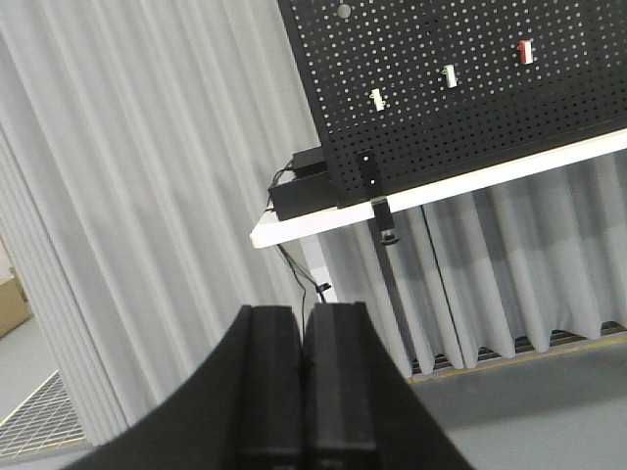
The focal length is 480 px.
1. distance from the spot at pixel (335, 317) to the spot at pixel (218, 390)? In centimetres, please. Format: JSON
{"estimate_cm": 3.2}
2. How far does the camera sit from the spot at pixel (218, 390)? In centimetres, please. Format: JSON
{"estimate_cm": 8.3}
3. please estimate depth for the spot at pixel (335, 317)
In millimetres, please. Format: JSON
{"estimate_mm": 106}
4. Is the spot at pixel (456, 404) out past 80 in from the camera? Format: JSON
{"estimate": false}
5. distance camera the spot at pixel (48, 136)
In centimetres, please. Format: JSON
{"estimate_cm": 168.5}
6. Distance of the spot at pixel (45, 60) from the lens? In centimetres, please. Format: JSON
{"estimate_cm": 168.2}
